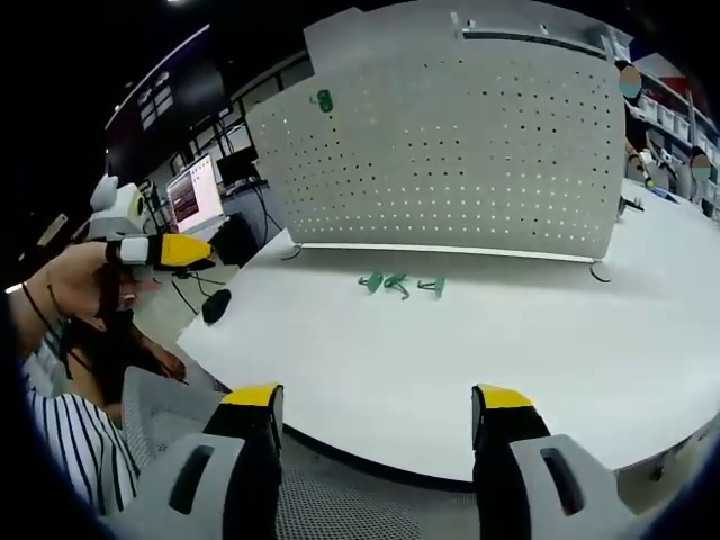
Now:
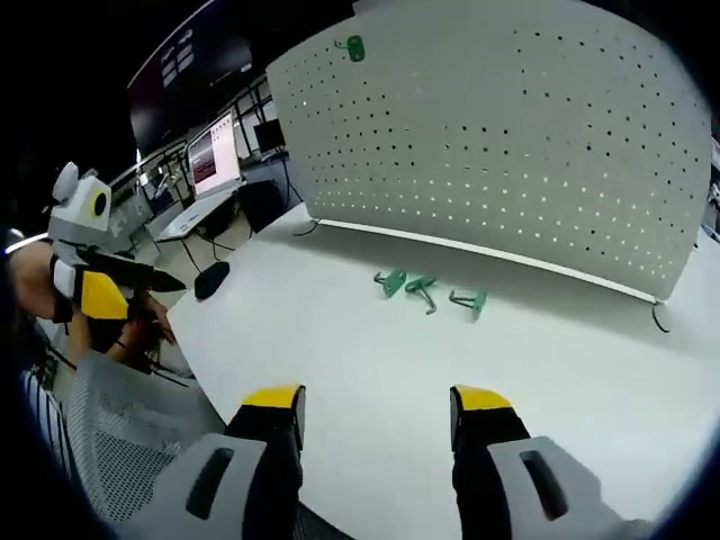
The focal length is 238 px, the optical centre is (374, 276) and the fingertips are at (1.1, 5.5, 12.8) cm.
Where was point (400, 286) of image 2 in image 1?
[380, 283]
